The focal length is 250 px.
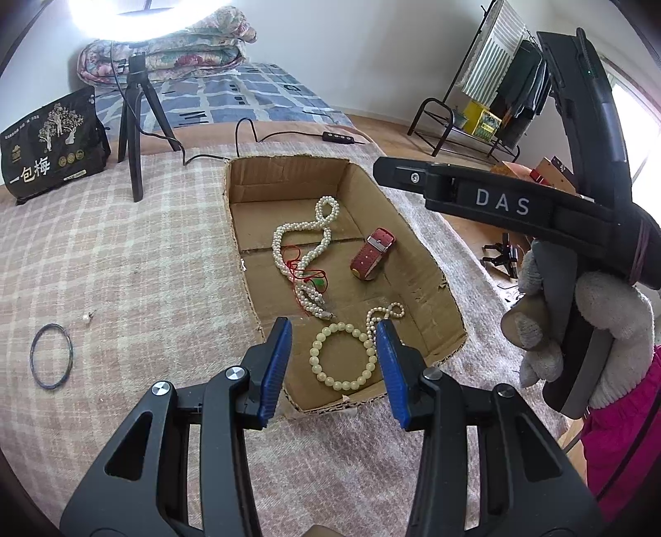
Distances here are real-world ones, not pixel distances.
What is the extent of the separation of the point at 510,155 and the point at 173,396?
3.315 meters

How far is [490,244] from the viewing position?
3.565 feet

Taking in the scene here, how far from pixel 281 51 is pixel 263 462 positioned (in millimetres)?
1697

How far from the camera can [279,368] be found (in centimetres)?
8.9

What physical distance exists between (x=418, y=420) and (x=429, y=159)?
1747 mm

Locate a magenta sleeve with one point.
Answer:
(623, 433)

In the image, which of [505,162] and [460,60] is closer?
[505,162]

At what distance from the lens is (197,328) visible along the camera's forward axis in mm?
190

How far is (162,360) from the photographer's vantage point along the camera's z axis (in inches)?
6.38

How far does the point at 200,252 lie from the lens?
238mm

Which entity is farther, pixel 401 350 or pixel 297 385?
pixel 297 385

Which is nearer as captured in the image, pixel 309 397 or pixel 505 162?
pixel 309 397

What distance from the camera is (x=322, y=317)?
0.221m

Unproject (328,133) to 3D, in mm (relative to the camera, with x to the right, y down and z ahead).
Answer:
(-8, -267, 486)

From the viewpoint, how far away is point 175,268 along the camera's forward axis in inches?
8.62

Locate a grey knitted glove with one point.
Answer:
(615, 307)

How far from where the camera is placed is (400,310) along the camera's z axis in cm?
25.6

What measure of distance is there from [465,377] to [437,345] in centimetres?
6.2

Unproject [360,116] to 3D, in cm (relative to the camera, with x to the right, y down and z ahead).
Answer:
(21.3, -107.9, 168.1)
